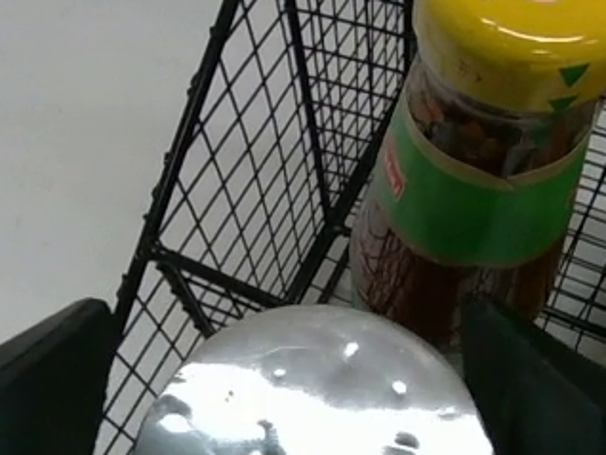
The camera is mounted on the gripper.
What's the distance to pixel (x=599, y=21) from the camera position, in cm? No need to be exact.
Approximately 10 centimeters.
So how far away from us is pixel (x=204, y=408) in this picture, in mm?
The depth is 108 millimeters.
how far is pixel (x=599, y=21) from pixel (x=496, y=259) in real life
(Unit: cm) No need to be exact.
Roughly 6 centimeters.
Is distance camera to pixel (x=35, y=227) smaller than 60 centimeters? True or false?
True.
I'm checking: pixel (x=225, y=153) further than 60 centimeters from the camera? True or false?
False.
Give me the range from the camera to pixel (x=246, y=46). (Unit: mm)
401 millimeters.
